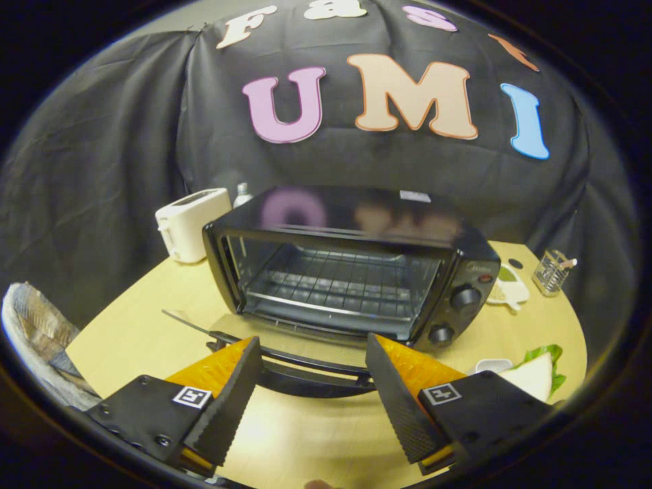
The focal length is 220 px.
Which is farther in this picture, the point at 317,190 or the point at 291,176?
the point at 291,176

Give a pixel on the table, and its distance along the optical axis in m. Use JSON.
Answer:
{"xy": [150, 319], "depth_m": 0.298}

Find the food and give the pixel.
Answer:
[534, 372]

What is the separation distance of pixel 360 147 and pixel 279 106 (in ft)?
0.964

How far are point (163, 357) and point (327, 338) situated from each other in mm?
264

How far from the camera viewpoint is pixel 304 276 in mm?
370

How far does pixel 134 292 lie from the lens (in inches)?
14.35

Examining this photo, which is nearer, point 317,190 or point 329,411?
point 329,411

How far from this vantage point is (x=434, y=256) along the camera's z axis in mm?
186

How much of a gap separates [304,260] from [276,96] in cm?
58.7

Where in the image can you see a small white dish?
[493, 365]

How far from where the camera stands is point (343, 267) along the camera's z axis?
39.2 cm

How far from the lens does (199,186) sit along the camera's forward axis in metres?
0.769

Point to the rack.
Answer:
[333, 285]

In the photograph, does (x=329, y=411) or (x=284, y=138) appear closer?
(x=329, y=411)

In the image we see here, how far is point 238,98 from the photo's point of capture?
54.7 cm

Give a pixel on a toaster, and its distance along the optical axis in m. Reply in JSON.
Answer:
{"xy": [192, 223], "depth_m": 0.448}

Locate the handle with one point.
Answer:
(313, 377)

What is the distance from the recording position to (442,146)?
0.503 meters

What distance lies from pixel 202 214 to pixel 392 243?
1.527 ft

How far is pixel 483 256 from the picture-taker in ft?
0.564

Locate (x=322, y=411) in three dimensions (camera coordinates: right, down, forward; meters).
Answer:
(-0.001, 0.221, 0.186)

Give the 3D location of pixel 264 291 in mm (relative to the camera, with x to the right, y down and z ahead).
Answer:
(-96, 83, 332)
